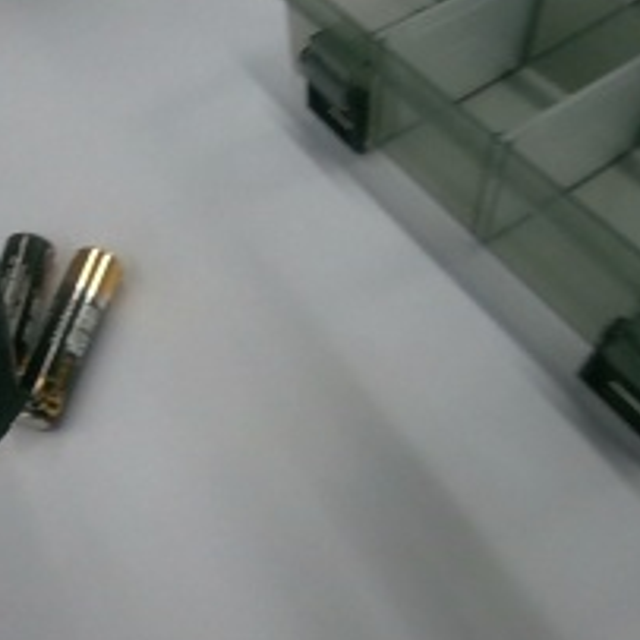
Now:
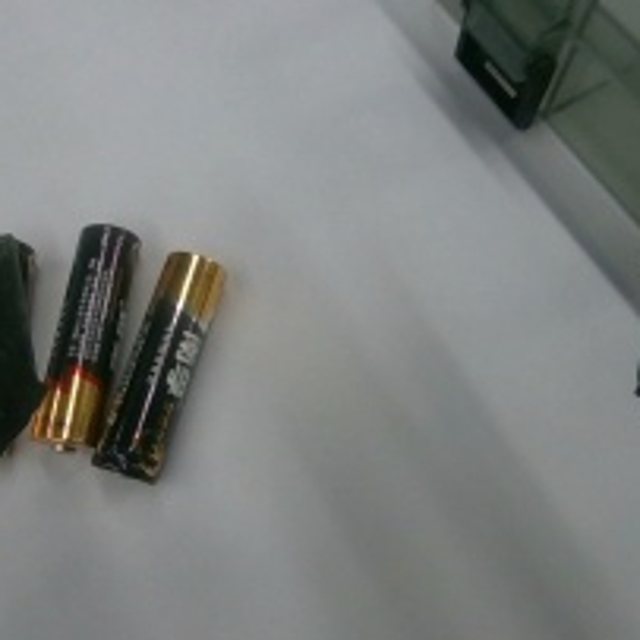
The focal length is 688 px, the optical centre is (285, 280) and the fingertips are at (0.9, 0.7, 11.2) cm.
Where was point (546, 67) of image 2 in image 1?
[361, 96]
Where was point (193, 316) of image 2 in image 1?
[92, 294]
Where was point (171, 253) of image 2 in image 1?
[78, 251]
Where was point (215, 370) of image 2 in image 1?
[113, 340]
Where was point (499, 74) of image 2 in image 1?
[340, 115]
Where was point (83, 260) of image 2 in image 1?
[6, 258]
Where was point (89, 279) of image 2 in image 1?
[9, 271]
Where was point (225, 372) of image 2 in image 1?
[121, 341]
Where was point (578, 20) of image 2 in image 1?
[374, 60]
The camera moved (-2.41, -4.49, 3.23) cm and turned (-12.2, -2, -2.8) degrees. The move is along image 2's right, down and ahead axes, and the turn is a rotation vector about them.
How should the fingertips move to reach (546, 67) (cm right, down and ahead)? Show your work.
In image 1: (361, 96)
Lens distortion: small
With the camera's turn undone = (361, 96) rotated by (12.2, 2, 2.8) degrees = (407, -69)
Shift in x = 407 - 546 = -139 px
Pixels from centre = 407 - 285 = 122 px
Depth = (focal length * move right - pixels from centre * move ahead) / shift = (688 * (-2.41) - 122 * 3.23) / (-139) = (-1658.08 - 394.06) / (-139) = -2052.14 / (-139) = 14.8 cm
Right of the camera = (x - centre x) * depth / focal length = (546 - 285) * 14.8 / 688 = 5.6 cm
Down from the camera = (y - centre y) * depth / focal length = (67 - 280) * 14.8 / 688 = -4.6 cm
Offset = (right, down, depth) - fingertips = (5.6, -4.6, 14.8) - (0.9, 0.7, 11.2) = (4.7, -5.3, 3.6) cm
Is that point where the fingertips would close? no
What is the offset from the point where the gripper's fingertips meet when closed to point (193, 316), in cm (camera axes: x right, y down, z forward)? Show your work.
In image 1: (92, 294)
Lens distortion: small
With the camera's turn undone = (92, 294) rotated by (12.2, 2, 2.8) degrees = (117, 137)
Shift in y = 137 - 316 = -179 px
Pixels from centre = 137 - 280 = -143 px
Depth = (focal length * move down - pixels from centre * move ahead) / shift = (688 * (-4.49) - (-143) * 3.23) / (-179) = (-3089.12 - (-461.89)) / (-179) = -2627.23 / (-179) = 14.7 cm
Right of the camera = (x - centre x) * depth / focal length = (193 - 285) * 14.7 / 688 = -2.0 cm
Down from the camera = (y - centre y) * depth / focal length = (316 - 280) * 14.7 / 688 = 0.8 cm
Offset = (right, down, depth) - fingertips = (-2.0, 0.8, 14.7) - (0.9, 0.7, 11.2) = (-2.9, 0.1, 3.5) cm
Is that point where the fingertips would close? no
